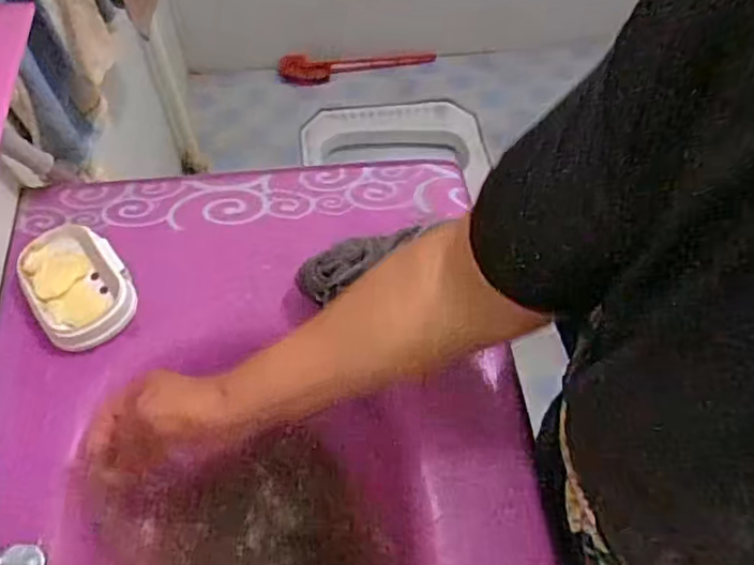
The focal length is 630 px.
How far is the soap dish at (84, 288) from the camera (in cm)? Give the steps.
Endpoints: (44, 231), (109, 341)
Physical span ≈ 12.6 cm
Span in the image = √((109 - 44)² + (341 - 231)²) = 128 px
Distance from the camera = focal length · physical span / span in the image = 630 · 12.6 / 128 = 62.0 cm
